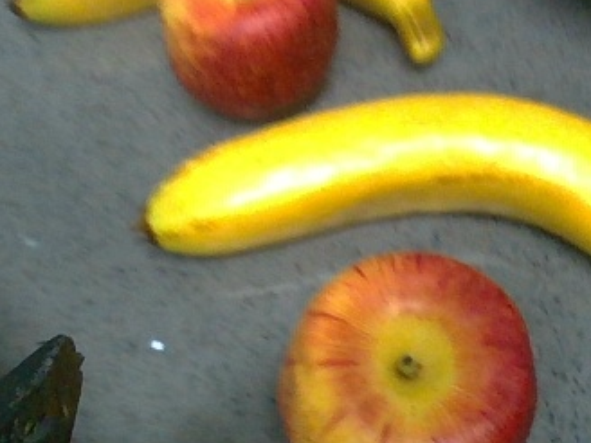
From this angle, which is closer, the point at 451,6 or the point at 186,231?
the point at 186,231

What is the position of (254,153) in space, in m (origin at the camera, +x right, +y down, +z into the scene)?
(-0.014, -0.023, 0.244)

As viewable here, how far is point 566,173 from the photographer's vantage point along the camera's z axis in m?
0.235

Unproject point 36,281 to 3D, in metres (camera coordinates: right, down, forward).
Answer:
(-0.094, 0.022, 0.264)

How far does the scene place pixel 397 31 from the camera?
301mm

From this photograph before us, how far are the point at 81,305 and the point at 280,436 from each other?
8.6 cm

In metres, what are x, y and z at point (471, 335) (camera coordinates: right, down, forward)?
(0.044, 0.028, 0.179)

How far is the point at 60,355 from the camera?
0.094 meters

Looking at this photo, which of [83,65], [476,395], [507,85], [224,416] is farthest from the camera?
[83,65]

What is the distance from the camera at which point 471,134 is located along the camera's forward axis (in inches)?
9.49

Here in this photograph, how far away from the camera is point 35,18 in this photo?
0.327m

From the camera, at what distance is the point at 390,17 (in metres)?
0.300

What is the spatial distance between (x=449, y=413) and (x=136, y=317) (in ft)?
0.413

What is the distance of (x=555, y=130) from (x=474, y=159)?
2.9 centimetres

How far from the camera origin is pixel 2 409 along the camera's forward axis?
0.269 feet

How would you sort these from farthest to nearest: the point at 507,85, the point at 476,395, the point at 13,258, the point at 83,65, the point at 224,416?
the point at 83,65
the point at 507,85
the point at 13,258
the point at 224,416
the point at 476,395

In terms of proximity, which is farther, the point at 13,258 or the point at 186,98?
the point at 186,98

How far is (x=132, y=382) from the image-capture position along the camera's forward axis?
24.3 cm

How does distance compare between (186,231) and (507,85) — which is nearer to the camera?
(186,231)

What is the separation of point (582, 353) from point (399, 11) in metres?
0.152

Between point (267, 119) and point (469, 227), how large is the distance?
0.093 metres

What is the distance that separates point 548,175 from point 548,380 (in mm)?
67

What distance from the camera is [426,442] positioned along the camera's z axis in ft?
0.548
